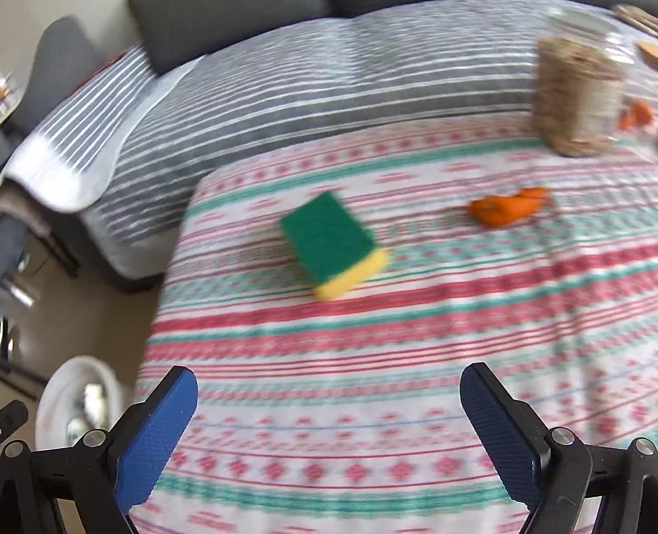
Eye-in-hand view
what depth is the desk at <375, 326> at
In inches, please. Tell me briefly. Estimated at 8.5 inches.
Say the depth of the green-and-yellow rectangular sponge at <333, 243>. In inches, please. Answer in a sentence. It's 9.1 inches away.
Guess how far the spot at <432, 254> is from the lens. In inches, please. Tell me briefly. Estimated at 9.1 inches.
Which is at a greater distance from the camera, the spot at <361, 274> or the spot at <417, 26>? Answer in a sentence. The spot at <417, 26>, it's more distant.
